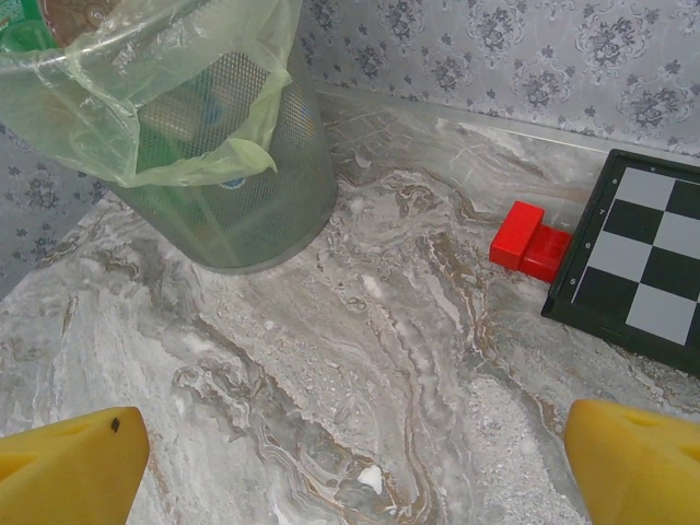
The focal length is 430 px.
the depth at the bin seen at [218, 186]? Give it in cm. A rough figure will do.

35 cm

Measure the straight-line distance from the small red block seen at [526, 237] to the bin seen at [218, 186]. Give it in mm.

282 mm

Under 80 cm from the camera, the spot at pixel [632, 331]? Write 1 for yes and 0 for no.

1

